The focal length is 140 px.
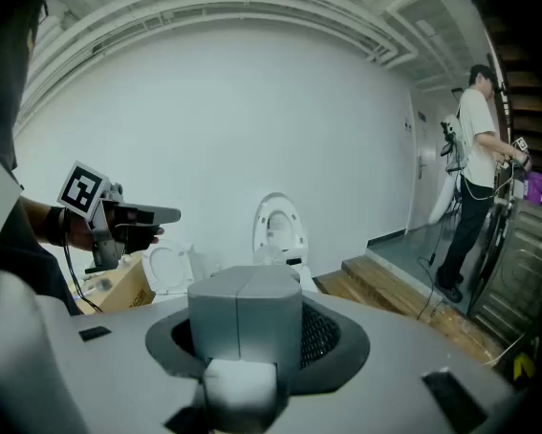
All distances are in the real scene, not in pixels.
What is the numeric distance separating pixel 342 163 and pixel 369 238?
3.082 feet

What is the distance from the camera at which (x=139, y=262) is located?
82.7 cm

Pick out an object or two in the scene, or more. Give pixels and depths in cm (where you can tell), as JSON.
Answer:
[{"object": "person", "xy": [474, 170]}, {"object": "toilet", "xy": [278, 231], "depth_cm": 111.0}]

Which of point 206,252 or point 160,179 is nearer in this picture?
point 160,179

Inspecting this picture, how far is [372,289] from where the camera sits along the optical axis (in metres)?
1.10

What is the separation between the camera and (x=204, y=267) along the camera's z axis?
113.9 cm

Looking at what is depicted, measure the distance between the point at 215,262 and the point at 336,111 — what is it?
1.70 meters

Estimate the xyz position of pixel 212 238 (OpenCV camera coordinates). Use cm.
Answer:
(-46.8, 17.4, 110.1)

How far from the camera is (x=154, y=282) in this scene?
809 millimetres

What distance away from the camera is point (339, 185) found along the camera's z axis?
4.161 feet

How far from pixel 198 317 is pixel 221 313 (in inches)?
0.55

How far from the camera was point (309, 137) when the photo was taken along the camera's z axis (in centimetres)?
108.9

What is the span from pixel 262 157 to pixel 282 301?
3.589ft

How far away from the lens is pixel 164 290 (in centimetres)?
84.1

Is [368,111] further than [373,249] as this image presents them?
No

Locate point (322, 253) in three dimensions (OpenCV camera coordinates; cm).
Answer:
(52.4, 36.8, 140.8)

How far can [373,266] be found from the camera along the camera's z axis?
4.437 ft

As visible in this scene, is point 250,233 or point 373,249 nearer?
point 250,233
